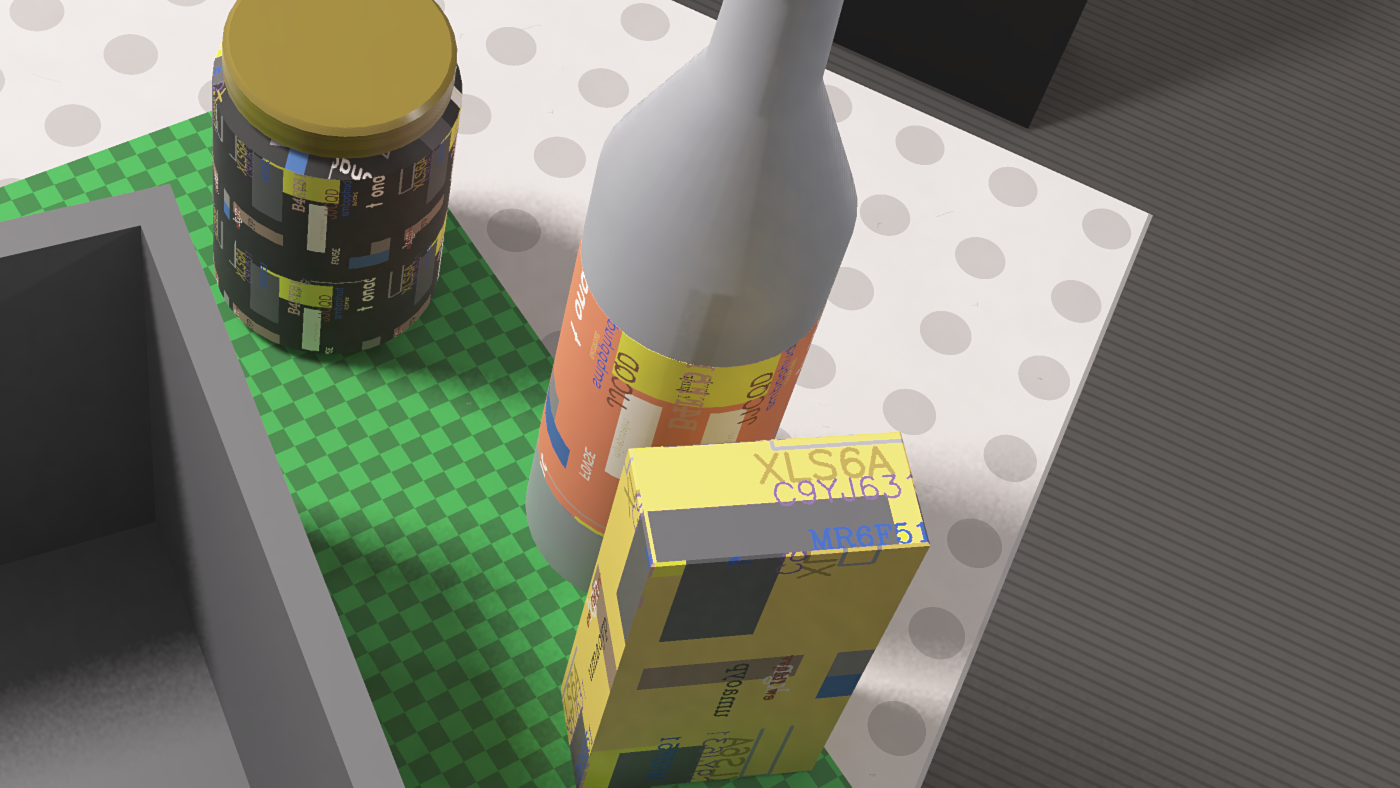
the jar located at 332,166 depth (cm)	73
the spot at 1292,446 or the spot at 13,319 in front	spot at 13,319
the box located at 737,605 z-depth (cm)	65
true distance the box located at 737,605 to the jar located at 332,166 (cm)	20
